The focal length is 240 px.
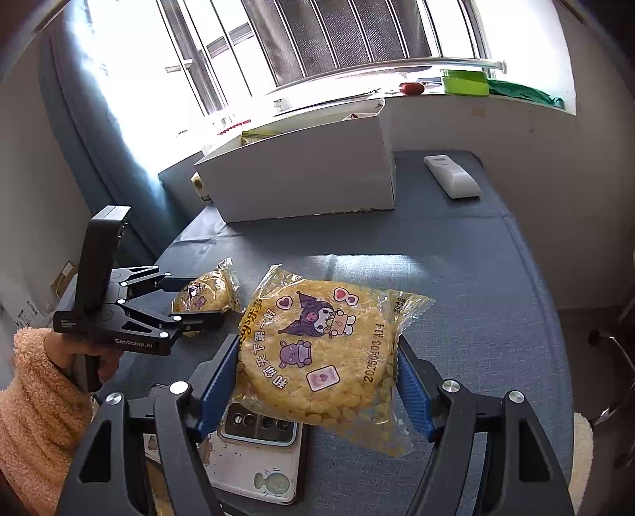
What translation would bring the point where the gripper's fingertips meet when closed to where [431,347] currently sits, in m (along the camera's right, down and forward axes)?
(0.081, 0.014, 0.021)

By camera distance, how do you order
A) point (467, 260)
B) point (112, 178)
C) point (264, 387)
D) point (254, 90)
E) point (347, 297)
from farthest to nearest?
point (254, 90) → point (112, 178) → point (467, 260) → point (347, 297) → point (264, 387)

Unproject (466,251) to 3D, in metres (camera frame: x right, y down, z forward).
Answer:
(0.146, -0.022, 0.200)

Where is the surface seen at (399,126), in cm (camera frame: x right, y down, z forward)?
(16.8, -28.7, 39.0)

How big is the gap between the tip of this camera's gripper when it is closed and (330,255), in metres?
0.138

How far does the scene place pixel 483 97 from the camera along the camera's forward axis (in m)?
0.275

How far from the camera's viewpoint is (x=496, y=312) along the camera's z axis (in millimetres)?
147

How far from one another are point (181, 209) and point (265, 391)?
78.9cm

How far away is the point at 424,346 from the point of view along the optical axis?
15.3cm

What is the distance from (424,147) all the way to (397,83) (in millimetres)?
479

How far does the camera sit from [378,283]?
0.682 ft

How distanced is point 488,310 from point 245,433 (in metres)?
0.197

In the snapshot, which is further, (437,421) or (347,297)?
(347,297)

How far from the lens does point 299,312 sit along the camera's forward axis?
11.6cm

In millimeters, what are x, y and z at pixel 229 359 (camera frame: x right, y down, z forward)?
(-35, 36, 95)

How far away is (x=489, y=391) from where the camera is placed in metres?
0.112

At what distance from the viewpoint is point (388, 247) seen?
0.236 meters

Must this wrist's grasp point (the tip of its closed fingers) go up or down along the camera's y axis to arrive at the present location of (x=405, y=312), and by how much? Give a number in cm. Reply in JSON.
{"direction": "up", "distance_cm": 1.8}

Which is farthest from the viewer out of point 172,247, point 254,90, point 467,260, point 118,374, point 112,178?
point 254,90

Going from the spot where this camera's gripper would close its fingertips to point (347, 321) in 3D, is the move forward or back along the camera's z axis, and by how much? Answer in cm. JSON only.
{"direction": "back", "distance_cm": 1.9}

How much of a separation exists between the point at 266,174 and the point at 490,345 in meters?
0.305

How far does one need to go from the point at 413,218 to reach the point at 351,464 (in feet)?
0.807

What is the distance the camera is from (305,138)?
0.803 ft

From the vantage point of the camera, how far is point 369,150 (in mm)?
234

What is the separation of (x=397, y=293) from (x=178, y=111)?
108.0 centimetres

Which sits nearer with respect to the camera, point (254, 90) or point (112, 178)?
point (112, 178)

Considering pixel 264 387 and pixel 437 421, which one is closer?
pixel 437 421
